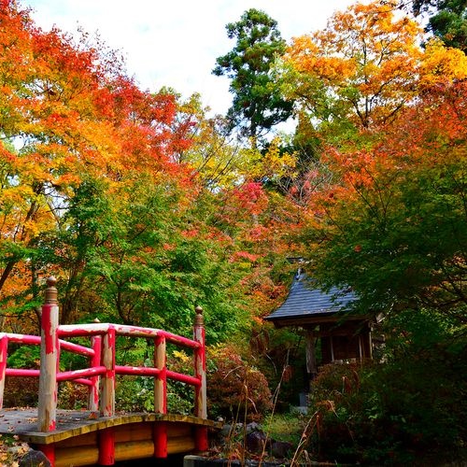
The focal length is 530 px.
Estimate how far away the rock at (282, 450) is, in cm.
824.2
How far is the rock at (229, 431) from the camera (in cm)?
900.8
